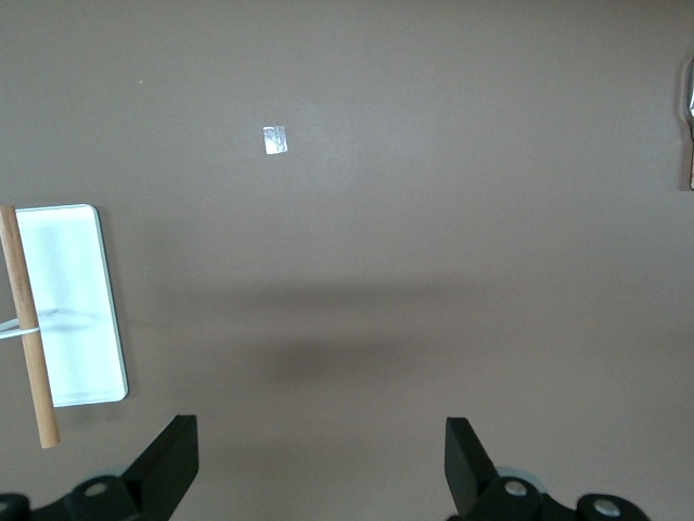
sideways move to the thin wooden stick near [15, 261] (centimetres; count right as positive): -30.1
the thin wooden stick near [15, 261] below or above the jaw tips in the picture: above
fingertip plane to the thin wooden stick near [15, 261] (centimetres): 22.8
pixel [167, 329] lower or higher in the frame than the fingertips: higher
